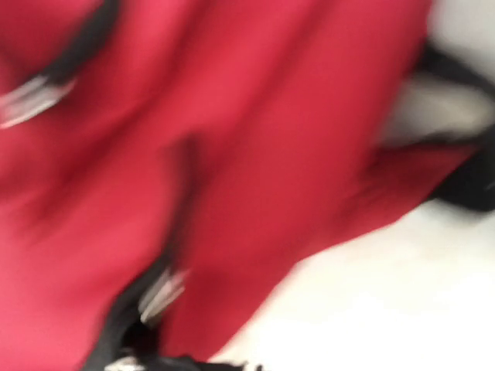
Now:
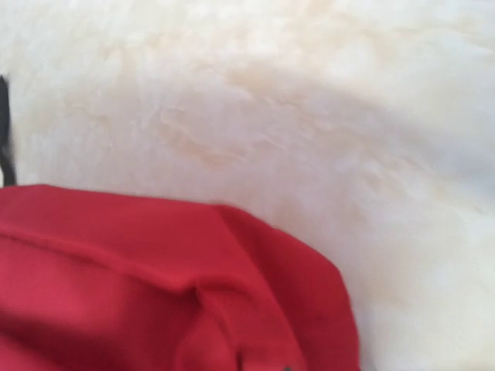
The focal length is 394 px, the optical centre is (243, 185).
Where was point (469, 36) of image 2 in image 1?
out of view
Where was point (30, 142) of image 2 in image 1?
out of view
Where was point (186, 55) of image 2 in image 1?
out of view
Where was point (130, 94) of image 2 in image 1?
out of view
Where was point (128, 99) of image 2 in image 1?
out of view
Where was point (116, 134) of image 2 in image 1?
out of view
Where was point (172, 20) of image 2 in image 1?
out of view
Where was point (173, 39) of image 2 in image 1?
out of view
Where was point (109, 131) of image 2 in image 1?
out of view
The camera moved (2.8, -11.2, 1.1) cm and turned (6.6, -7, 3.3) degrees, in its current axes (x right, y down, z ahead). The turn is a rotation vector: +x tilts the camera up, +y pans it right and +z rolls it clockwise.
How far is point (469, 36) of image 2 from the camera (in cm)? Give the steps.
Match in image 1: out of view, so can't triangulate
Depth by eye ≈ 17.0 cm
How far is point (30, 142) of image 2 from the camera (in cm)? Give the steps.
Match in image 1: out of view, so can't triangulate
Depth by eye ≈ 35.2 cm
